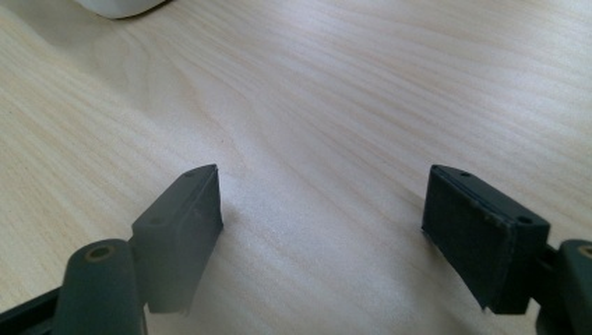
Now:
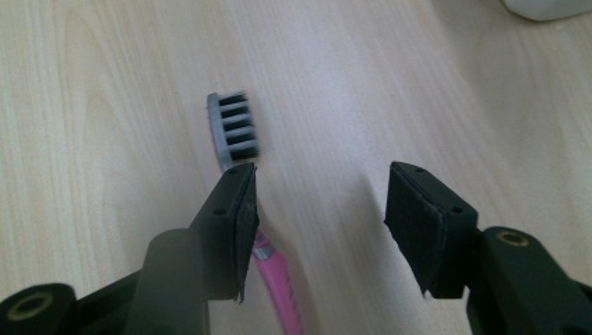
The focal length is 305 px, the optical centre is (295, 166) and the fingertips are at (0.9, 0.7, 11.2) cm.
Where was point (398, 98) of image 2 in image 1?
[17, 110]
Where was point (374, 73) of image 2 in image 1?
out of view
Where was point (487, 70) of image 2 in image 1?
[104, 59]
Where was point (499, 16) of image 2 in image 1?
[105, 25]
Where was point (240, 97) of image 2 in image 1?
out of view
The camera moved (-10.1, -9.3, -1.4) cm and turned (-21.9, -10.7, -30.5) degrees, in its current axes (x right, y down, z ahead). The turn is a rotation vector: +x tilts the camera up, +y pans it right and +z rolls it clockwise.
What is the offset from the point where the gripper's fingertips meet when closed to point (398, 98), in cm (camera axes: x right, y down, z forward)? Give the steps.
In image 1: (17, 110)
Lens distortion: small
With the camera's turn undone = (17, 110) rotated by (21.9, 10.7, 30.5) degrees = (155, -147)
Disparity in y = -147 - 98 = -245 px
Pixels from centre = -147 - 166 = -313 px
Depth = (focal length · move down - pixels from centre · move ahead) / disparity = (305 · (-9.3) - (-313) · (-1.4)) / (-245) = (-2836.5 - 438.2) / (-245) = -3274.7 / (-245) = 13.4 cm
Right of the camera = (x - centre x) · depth / focal length = (398 - 295) · 13.4 / 305 = 4.5 cm
Down from the camera = (y - centre y) · depth / focal length = (98 - 166) · 13.4 / 305 = -3.0 cm
From the fingertips = (right, down, depth) - fingertips = (4.5, -3.0, 13.4) - (0.9, 0.7, 11.2) = (3.6, -3.7, 2.2) cm
Would the fingertips close on that exact spot? no
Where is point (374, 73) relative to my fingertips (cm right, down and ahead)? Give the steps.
In image 1: out of view, so can't triangulate
Depth by eye ≈ 13.5 cm
Right of the camera = (x - centre x) · depth / focal length = (374 - 295) · 13.5 / 305 = 3.5 cm
Down from the camera = (y - centre y) · depth / focal length = (73 - 166) · 13.5 / 305 = -4.1 cm
From the fingertips = (right, down, depth) - fingertips = (3.5, -4.1, 13.5) - (0.9, 0.7, 11.2) = (2.6, -4.8, 2.3) cm
Would the fingertips close on that exact spot? no
